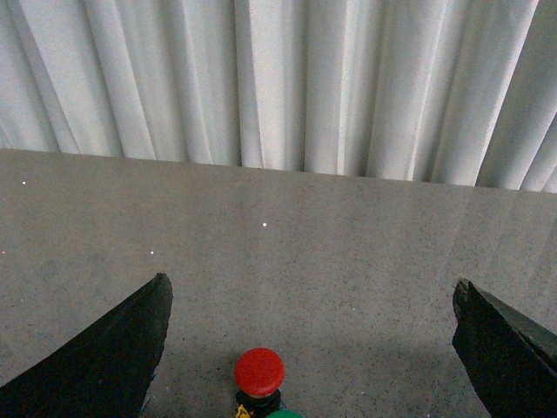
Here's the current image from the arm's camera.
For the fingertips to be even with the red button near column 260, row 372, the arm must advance 0.09 m.
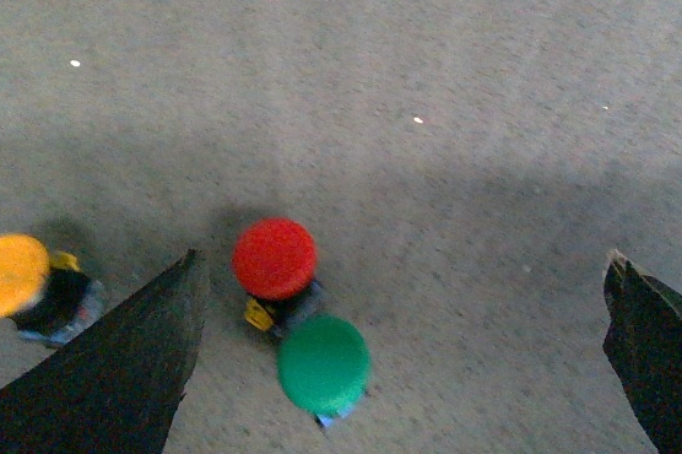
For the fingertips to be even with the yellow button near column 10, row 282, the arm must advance 0.08 m.
